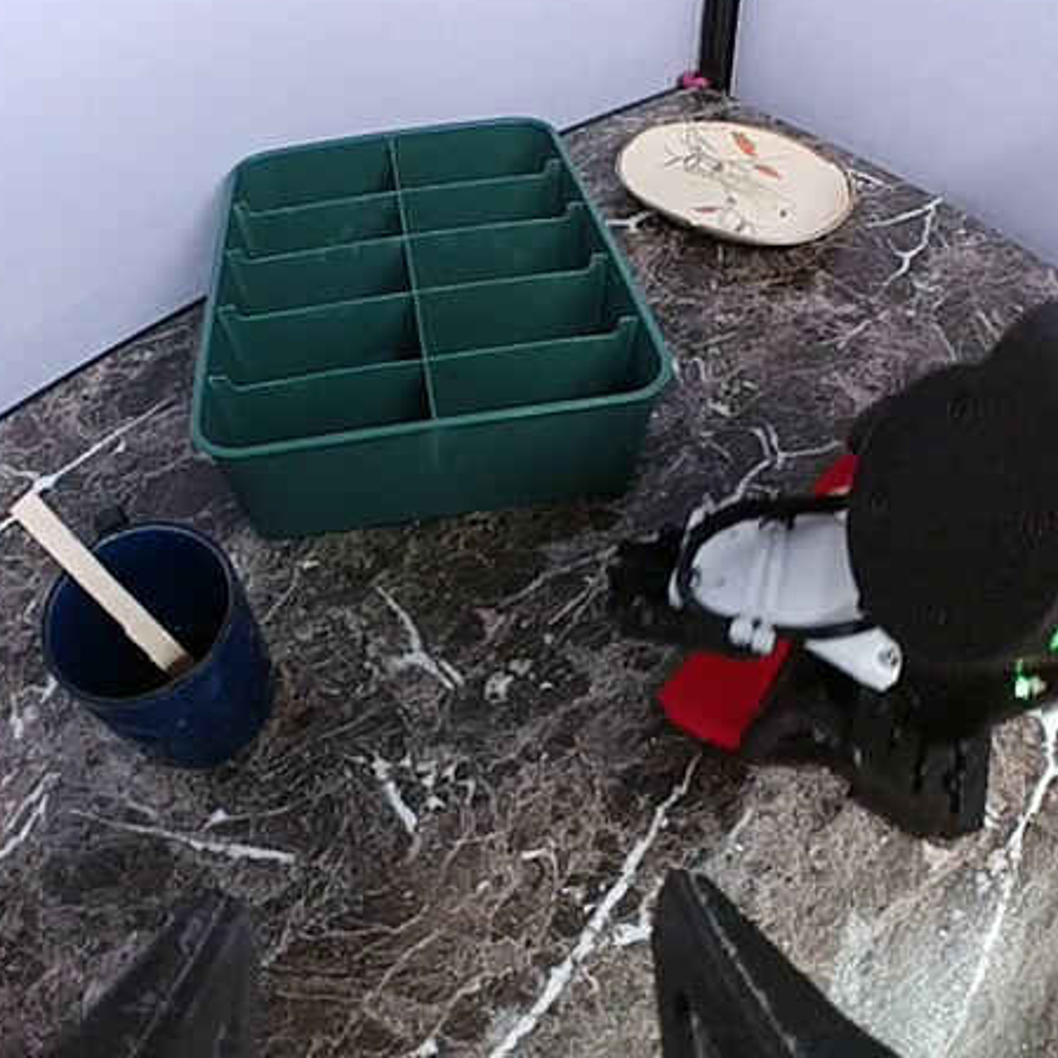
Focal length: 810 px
If this photo were mirrored left to right, would the dark blue cup end up on the right half?
Yes

Would the dark blue cup sit on the right once the photo is rotated through 180 degrees?
Yes

